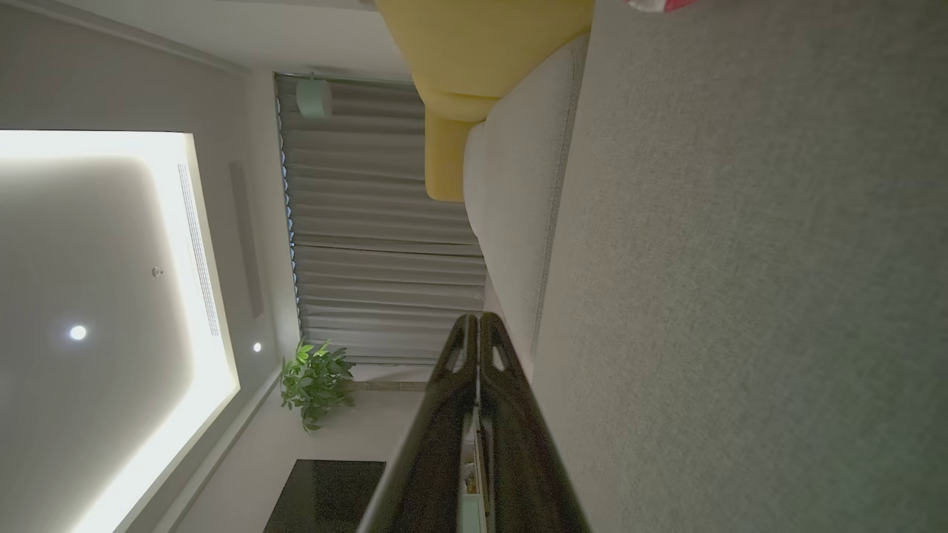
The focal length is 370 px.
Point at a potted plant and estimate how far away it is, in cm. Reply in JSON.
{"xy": [314, 374], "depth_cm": 340.4}
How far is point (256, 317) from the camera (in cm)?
367.8
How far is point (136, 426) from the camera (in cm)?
232.8
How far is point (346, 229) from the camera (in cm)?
374.3
